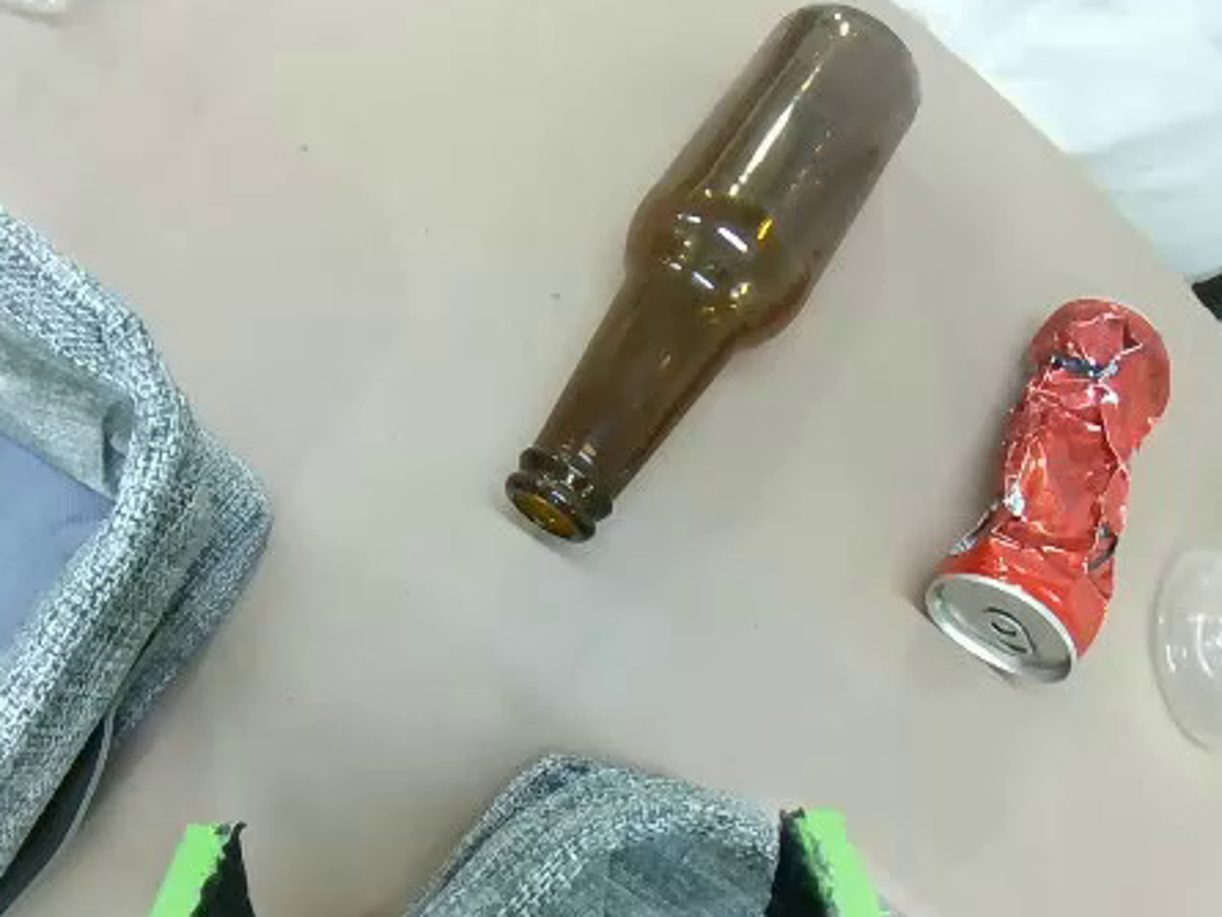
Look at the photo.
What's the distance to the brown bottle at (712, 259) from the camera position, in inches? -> Depth: 10.0 inches.
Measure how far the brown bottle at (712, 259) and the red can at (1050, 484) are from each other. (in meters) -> Estimated: 0.128 meters.
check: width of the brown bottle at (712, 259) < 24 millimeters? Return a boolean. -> False
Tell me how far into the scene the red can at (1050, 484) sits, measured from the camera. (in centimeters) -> That's 27.4 centimeters.
